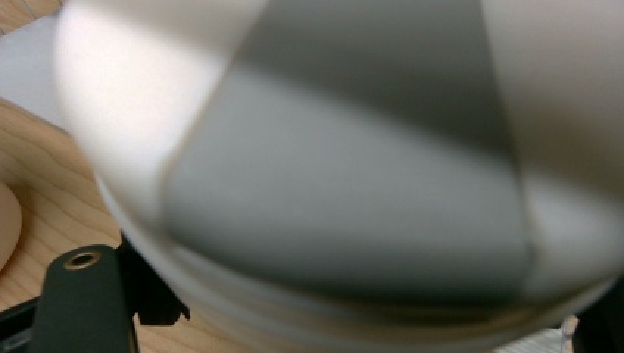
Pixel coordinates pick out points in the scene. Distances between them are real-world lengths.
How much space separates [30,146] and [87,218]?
7.7 cm

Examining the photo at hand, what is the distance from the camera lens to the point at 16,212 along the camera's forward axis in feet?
0.524

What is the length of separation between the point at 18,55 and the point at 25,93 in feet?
0.157

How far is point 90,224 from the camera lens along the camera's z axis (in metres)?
0.167

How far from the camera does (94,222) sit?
168 millimetres

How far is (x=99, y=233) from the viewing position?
0.164m

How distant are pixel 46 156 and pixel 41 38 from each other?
109 mm

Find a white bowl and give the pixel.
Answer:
[331, 169]

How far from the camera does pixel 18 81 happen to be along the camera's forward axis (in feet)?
0.690

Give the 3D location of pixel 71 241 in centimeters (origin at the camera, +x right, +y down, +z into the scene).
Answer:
(-12.2, 3.3, 16.1)

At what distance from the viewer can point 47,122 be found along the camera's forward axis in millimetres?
192

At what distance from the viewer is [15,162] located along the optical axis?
19.2cm

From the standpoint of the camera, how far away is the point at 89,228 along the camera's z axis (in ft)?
0.543

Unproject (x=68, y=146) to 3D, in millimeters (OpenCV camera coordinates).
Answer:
(-151, -19, 198)
